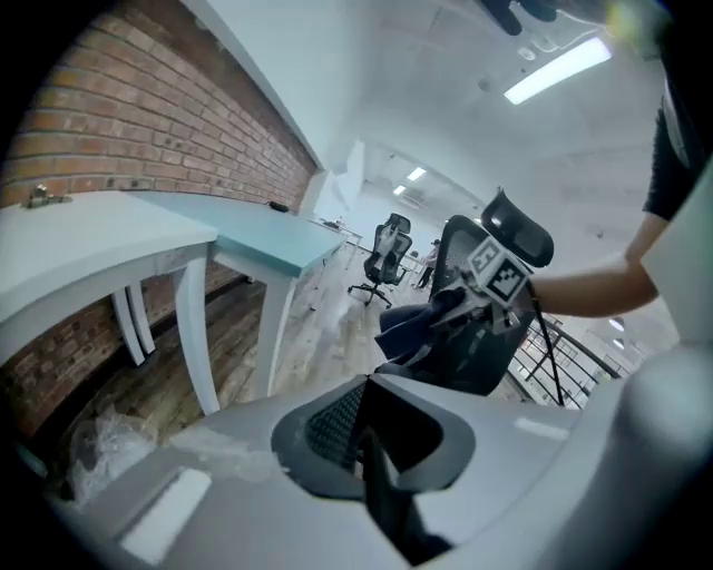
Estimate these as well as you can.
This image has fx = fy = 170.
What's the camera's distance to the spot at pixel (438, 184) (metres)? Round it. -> 3.84 m
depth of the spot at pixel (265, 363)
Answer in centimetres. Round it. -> 42 cm
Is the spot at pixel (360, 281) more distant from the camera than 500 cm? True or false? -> false
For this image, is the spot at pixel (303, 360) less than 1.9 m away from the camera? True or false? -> true
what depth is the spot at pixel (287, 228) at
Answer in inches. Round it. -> 24 in
